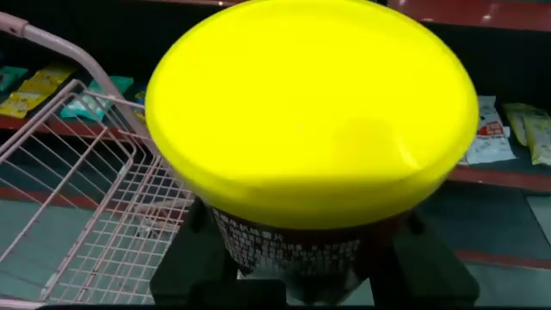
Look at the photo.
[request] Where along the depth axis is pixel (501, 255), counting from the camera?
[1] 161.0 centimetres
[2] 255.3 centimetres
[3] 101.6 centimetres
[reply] 3
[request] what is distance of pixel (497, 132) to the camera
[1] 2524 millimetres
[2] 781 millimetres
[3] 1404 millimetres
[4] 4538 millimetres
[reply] 2
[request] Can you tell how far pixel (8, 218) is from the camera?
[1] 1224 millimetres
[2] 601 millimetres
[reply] 1
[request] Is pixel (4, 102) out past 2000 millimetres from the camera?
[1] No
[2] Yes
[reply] 1
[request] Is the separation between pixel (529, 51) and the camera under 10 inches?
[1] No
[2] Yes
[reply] 1
